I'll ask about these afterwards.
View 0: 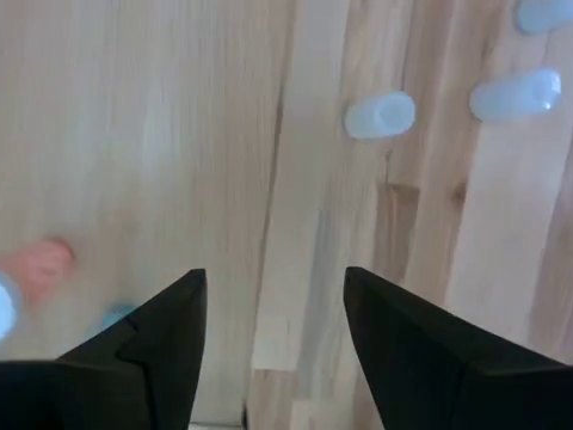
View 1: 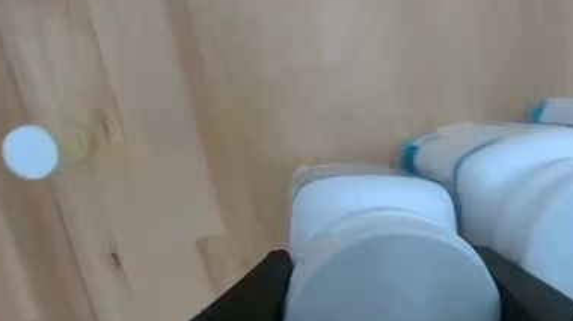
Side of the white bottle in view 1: right.
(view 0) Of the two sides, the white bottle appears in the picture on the right.
